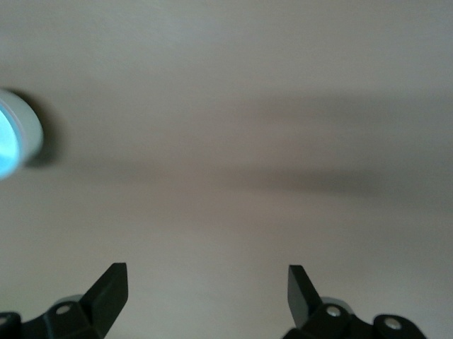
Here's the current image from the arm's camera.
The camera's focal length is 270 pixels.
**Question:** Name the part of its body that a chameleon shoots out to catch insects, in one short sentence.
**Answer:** A chameleon shoots out its long, sticky tongue to catch insects.

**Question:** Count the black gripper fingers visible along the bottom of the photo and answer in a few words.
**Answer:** Two gripper fingers

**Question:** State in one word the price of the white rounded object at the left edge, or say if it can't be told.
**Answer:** Unknown

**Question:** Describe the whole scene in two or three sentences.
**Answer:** A pale, mostly empty surface fills the view, with soft, blurry shadows toward the right. A white rounded object with a bright light-blue face is partly visible at the left edge. Black gripper fingers reach in from the bottom corners.

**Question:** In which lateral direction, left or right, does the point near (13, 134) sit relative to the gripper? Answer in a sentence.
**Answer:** The point near (13, 134) is positioned to the gripper's left.

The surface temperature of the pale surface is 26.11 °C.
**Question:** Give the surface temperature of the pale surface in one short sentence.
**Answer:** The pale surface's temperature is 26.11 °C.

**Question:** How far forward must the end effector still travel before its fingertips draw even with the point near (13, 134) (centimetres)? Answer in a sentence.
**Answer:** Along where the gripper points, the separation between its tips and the point near (13, 134) is 20.0 cm.

